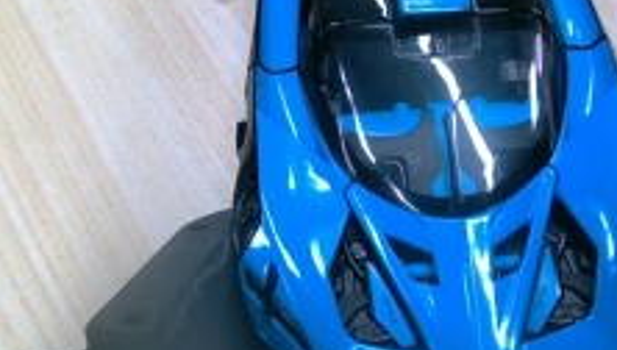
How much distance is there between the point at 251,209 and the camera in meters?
0.08

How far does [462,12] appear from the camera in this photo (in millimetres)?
96

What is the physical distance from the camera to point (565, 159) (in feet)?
0.29

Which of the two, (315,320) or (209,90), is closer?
(315,320)

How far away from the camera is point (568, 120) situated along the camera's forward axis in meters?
0.09

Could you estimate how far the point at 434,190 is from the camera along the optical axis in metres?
0.09

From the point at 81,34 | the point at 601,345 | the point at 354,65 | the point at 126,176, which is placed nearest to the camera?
the point at 601,345

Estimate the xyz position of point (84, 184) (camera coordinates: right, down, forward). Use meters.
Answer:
(-0.044, 0.002, 0.130)

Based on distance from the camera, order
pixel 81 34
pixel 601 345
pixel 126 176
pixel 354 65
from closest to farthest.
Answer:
pixel 601 345 → pixel 354 65 → pixel 126 176 → pixel 81 34

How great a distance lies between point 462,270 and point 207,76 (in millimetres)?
81

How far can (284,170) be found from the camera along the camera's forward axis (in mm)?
91

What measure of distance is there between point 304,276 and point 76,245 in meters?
0.06

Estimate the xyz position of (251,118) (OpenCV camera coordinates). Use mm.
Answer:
(-9, -9, 100)

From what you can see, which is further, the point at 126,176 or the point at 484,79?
the point at 126,176

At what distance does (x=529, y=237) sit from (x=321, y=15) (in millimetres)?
51

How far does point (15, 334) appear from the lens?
11.3 cm

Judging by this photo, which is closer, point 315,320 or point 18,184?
point 315,320

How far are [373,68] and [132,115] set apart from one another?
63 mm

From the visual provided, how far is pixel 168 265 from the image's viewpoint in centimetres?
7.8

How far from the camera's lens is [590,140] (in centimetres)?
9.0

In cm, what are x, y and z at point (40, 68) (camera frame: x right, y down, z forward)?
(-6.0, -2.4, 15.0)

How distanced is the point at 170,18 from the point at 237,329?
0.10 m

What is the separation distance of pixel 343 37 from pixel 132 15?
75mm
